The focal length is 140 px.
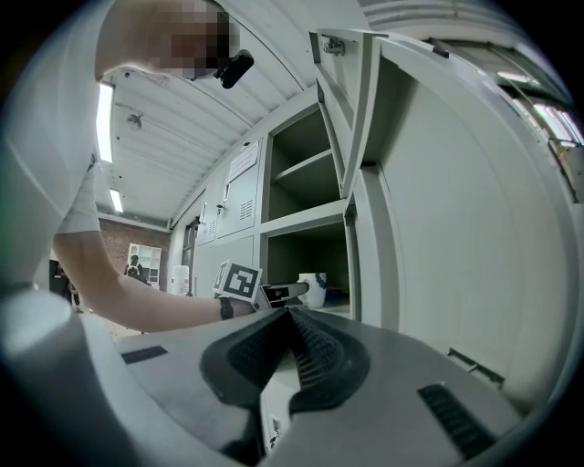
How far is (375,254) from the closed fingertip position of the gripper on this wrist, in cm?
8.9

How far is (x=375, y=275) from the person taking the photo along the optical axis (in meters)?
0.11

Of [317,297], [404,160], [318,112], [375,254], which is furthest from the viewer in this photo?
[318,112]

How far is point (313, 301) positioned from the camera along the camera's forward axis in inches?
13.09

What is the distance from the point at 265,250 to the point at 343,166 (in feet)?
0.99

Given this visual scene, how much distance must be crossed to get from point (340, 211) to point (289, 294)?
0.661 feet

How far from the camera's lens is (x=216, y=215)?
2.012 ft

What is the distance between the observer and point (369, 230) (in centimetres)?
12.5

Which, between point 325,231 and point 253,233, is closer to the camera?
point 253,233

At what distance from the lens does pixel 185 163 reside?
1708 millimetres

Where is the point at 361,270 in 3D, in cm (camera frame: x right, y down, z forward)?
(11.5, 5.7, 21.1)

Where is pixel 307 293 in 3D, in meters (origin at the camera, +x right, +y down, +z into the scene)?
(0.038, 0.146, 0.336)

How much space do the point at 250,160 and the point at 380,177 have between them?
1.816 feet

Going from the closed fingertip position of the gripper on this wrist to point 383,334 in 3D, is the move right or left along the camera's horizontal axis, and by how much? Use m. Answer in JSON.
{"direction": "right", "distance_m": 0.056}

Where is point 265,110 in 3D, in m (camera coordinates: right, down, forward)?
(-0.300, -1.394, 1.205)

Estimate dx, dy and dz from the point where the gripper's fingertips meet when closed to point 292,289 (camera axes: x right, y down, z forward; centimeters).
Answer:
(0.8, 6.2, 17.8)

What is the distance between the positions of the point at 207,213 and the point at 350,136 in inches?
30.81

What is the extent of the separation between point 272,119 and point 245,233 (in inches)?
55.16

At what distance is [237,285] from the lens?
22.1 cm

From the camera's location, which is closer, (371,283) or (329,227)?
(371,283)

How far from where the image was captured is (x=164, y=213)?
3.02 metres

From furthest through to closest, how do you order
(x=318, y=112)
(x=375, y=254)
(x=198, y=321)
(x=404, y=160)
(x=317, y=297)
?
1. (x=318, y=112)
2. (x=317, y=297)
3. (x=198, y=321)
4. (x=375, y=254)
5. (x=404, y=160)

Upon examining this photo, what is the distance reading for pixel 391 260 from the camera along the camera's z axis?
10.1cm

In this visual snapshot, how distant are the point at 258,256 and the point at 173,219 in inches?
176.31

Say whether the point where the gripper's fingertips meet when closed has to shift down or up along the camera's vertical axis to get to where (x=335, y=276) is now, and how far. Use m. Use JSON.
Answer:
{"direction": "down", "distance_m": 0.141}

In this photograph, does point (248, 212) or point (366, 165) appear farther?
point (248, 212)

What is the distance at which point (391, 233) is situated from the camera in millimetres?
105
